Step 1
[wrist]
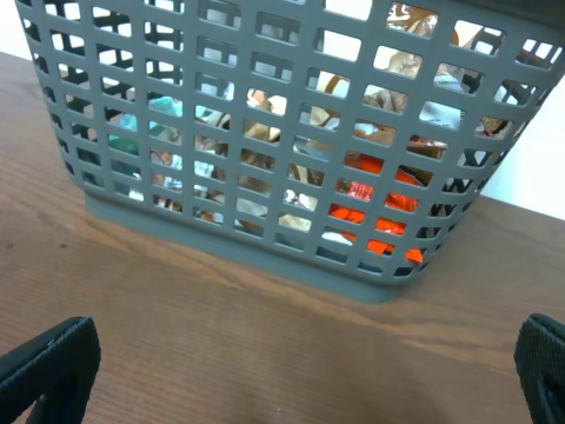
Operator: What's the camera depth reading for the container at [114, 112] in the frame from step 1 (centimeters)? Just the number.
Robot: 31.1
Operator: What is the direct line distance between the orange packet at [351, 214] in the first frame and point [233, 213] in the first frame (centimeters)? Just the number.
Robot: 9.6
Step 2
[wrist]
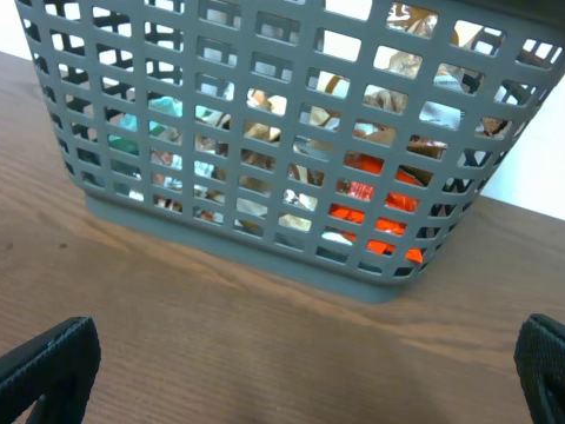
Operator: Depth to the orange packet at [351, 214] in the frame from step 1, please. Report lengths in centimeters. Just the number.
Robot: 29.4
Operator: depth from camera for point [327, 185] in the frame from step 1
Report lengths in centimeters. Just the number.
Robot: 27.3
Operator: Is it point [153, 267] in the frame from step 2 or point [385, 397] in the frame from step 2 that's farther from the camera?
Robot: point [153, 267] in the frame from step 2
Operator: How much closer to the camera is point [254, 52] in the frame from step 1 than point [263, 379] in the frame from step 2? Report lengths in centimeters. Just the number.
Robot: 3.9
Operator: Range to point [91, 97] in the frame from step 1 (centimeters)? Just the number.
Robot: 29.1
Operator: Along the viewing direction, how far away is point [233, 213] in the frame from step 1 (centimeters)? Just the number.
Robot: 31.9
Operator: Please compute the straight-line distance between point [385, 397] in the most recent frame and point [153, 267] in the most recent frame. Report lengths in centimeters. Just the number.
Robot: 21.7
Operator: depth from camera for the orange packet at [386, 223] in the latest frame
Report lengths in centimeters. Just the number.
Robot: 28.8
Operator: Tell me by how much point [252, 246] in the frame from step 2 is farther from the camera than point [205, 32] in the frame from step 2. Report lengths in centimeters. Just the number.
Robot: 11.4
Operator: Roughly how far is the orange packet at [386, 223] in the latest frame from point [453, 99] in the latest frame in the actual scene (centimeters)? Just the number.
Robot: 10.5
